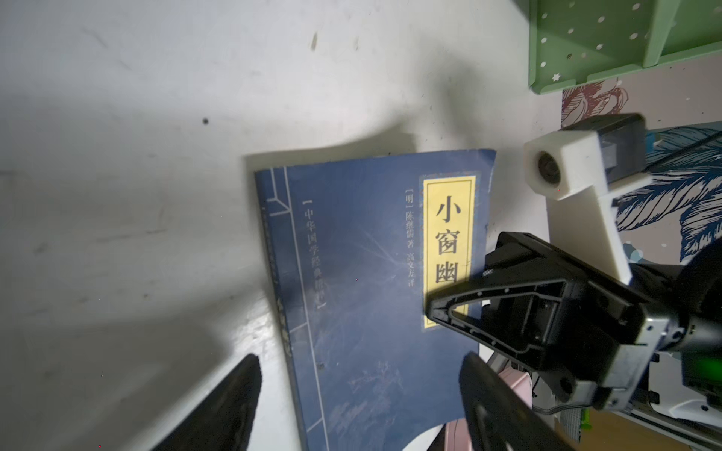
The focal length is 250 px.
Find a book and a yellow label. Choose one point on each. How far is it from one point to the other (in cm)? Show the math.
Book: pixel (374, 227), depth ≈ 12.9 cm
Yellow label: pixel (447, 193), depth ≈ 14.2 cm
Gap in the image plane ≈ 4.5 cm
Depth gap = 14.2 − 12.9 = 1.3 cm
Total distance = √(gap in the image plane² + depth gap²) = √(4.5² + 1.3²) = 4.7 cm
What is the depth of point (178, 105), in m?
0.082
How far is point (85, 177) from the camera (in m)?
0.070
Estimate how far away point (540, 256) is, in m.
0.167
